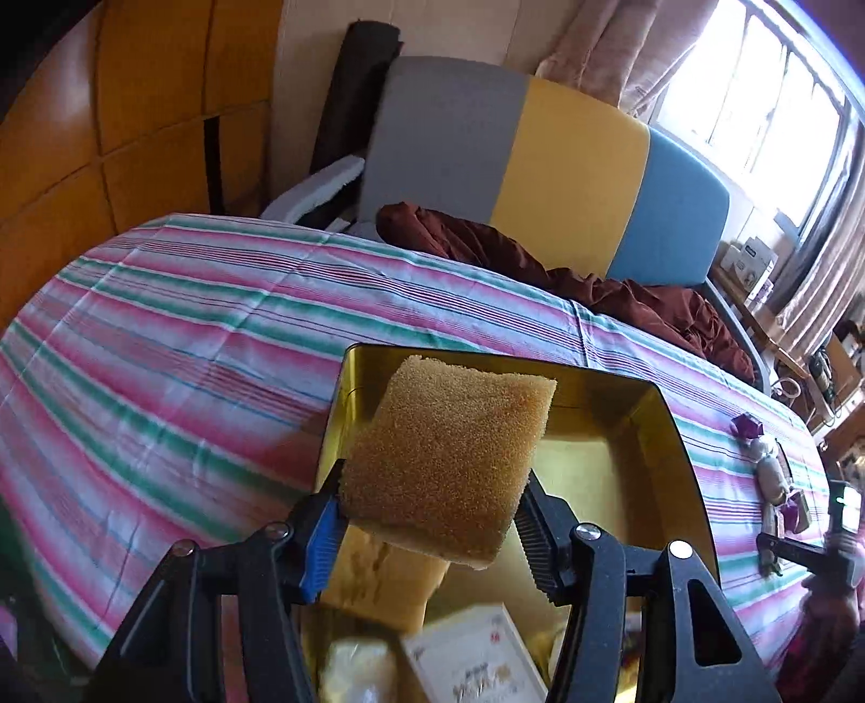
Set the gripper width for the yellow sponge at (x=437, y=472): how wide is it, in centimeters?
around 5 cm

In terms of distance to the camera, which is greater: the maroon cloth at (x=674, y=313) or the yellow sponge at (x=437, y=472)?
the maroon cloth

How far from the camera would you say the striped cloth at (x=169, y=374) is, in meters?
around 0.24 m

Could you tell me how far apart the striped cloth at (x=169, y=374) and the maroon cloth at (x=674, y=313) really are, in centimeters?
around 80 cm

